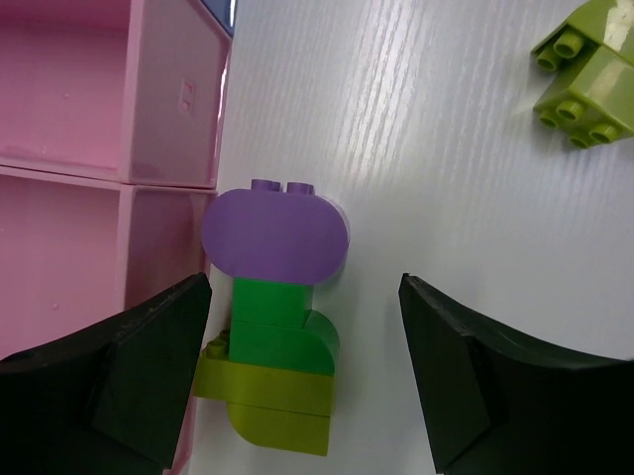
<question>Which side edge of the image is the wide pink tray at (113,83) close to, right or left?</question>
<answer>Left.</answer>
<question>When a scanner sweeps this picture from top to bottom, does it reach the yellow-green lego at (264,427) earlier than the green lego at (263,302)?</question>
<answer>No.</answer>
